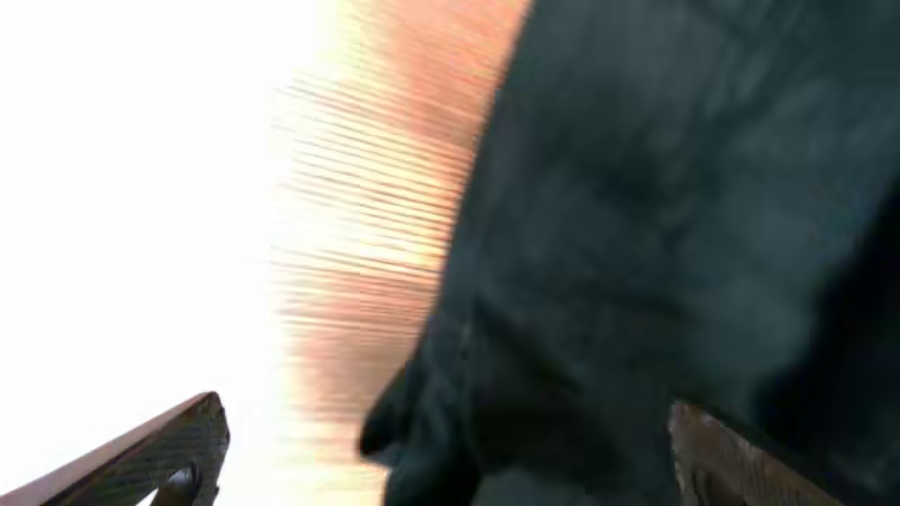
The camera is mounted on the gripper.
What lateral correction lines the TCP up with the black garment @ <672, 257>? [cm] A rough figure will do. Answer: 9 cm right
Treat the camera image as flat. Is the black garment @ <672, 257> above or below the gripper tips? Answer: Above
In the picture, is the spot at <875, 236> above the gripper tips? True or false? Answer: True
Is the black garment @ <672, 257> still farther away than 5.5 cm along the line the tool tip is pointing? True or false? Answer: True
